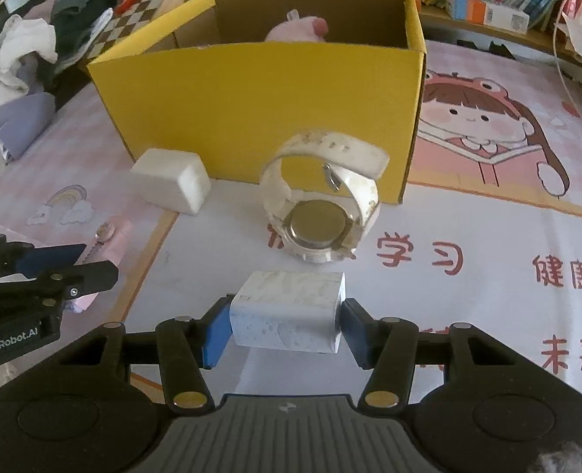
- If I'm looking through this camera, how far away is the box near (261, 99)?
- ~7.3 in
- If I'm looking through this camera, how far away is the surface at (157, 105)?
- ~8.2 in
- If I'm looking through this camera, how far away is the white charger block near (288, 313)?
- ~5.3 in
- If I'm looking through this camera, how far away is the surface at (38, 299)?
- ~4.3 in
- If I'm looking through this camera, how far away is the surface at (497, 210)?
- ~8.6 in
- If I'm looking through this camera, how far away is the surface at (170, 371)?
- ~2.7 in
